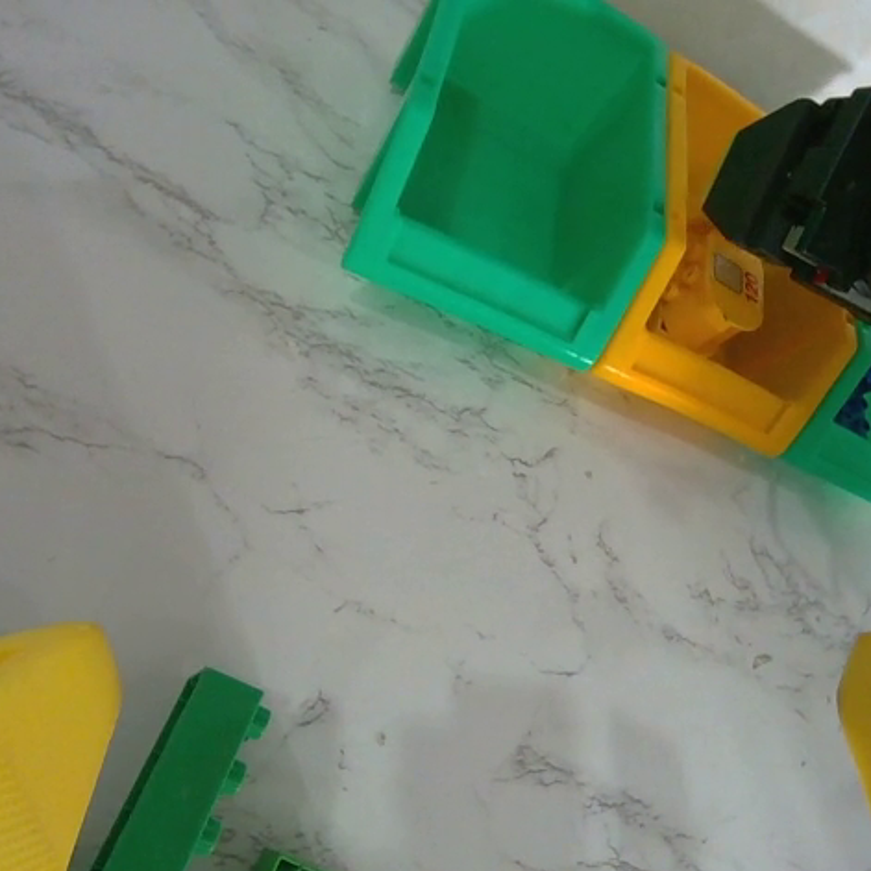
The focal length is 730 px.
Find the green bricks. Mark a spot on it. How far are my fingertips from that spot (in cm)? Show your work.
Where the fingertips would meet: pixel (478, 666), depth ≈ 9.5 cm
Green bricks: pixel (180, 777), depth ≈ 19.5 cm
Ahead = object depth − fingertip depth = 19.5 − 9.5 = 10.0 cm
Right of the fingertips ≈ -8.0 cm
Down from the fingertips ≈ 6.2 cm
Total distance = √(ahead² + right² + down²) = √(10.0² + (-8.0)² + 6.2²) = 14.2 cm
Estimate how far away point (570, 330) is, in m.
0.321
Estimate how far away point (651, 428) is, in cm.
37.8
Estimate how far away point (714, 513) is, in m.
0.378
